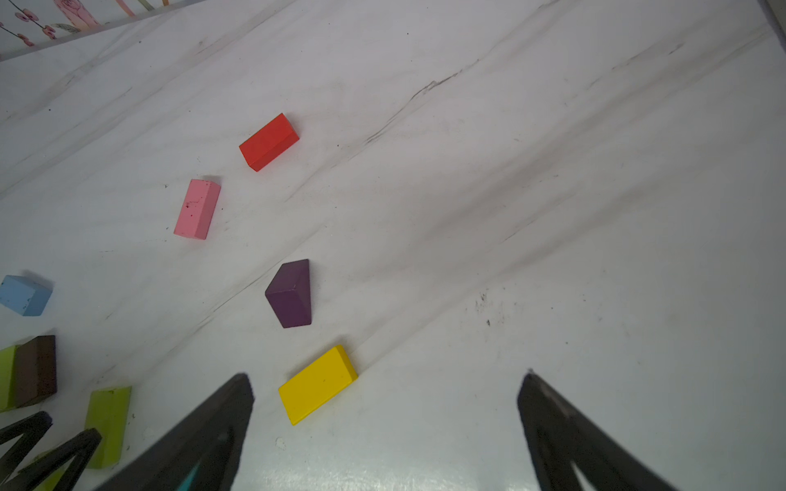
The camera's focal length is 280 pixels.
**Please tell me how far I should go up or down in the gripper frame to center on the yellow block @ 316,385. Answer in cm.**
11.8 cm down

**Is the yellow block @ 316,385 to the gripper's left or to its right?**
left

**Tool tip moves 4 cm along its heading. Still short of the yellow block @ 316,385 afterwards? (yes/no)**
yes

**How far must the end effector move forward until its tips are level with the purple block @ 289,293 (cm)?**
12.8 cm

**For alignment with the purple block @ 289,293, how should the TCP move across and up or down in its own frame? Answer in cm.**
7.8 cm left, 6.2 cm down

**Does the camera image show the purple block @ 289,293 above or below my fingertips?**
above

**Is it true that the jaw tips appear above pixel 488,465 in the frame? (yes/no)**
yes

